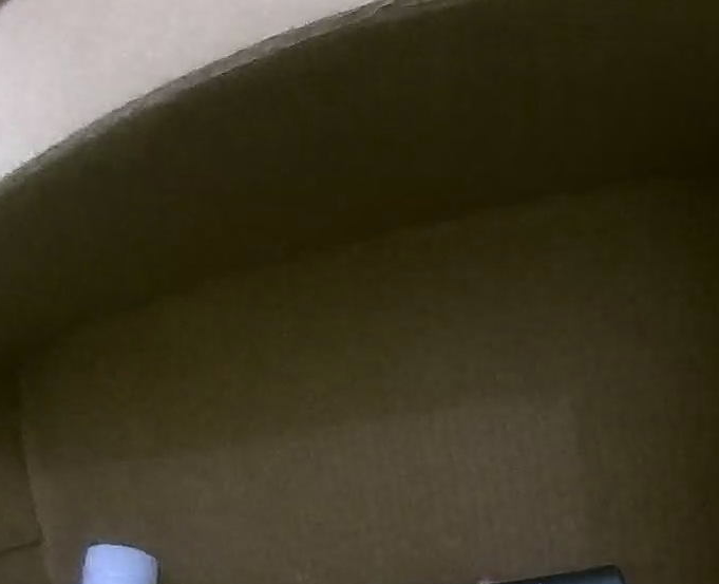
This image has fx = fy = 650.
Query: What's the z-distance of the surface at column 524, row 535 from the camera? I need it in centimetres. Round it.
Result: 17 cm
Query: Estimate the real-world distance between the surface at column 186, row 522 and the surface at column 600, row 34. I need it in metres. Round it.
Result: 0.19 m
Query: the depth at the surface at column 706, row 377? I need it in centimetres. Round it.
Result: 15 cm
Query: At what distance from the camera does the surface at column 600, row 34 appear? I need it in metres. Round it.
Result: 0.09 m
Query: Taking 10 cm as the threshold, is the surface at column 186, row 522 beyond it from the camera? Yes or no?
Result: Yes
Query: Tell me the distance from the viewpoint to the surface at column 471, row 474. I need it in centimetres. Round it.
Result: 17 cm
